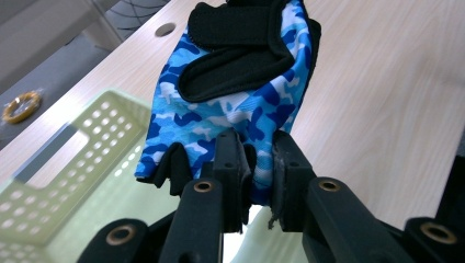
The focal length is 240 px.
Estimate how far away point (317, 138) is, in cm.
27.4
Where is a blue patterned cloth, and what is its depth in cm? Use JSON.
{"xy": [259, 111], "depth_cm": 8.6}
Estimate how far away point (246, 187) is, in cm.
8.5
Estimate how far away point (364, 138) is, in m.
0.259
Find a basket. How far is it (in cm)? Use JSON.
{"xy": [54, 215], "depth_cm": 29.5}
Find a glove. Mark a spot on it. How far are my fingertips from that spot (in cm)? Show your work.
Where the fingertips would meet: pixel (252, 147), depth ~ 11.4 cm
Glove: pixel (238, 70), depth ~ 9.6 cm
Ahead = object depth - fingertip depth = 9.6 - 11.4 = -1.8 cm
Right of the fingertips ~ -0.7 cm
Down from the fingertips ~ -3.2 cm
Total distance = sqrt(ahead**2 + right**2 + down**2) = sqrt((-1.8)**2 + (-0.7)**2 + (-3.2)**2) = 3.7 cm
